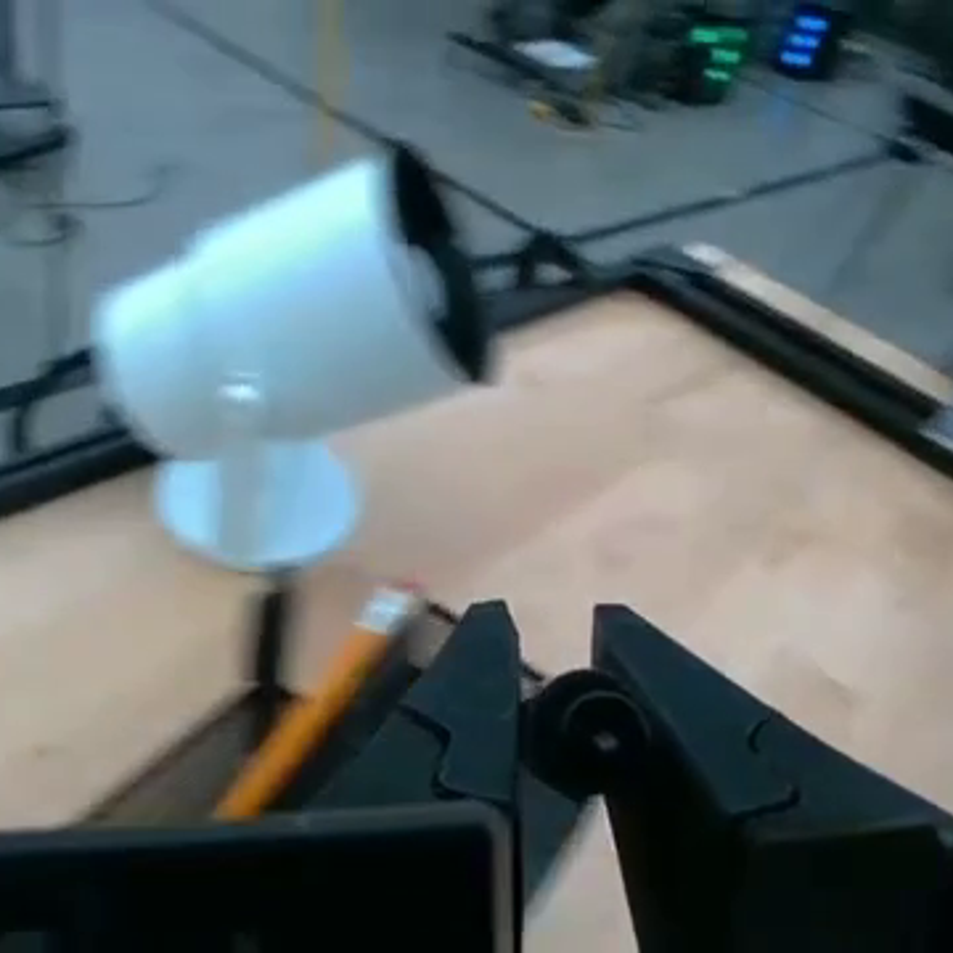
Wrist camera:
If you swept your eyes up from the bottom edge of the picture, which of the pencil at (313, 710) or the white lamp-like cylinder at (287, 332) would you come to first? Answer: The pencil.
After flipping this image so top swaps with bottom, is the white lamp-like cylinder at (287, 332) on the left or right? Answer: Left.
If a spotlight crossed the photo starting at the left edge, would it light the white lamp-like cylinder at (287, 332) before or after lighting the centre? Answer: Before.
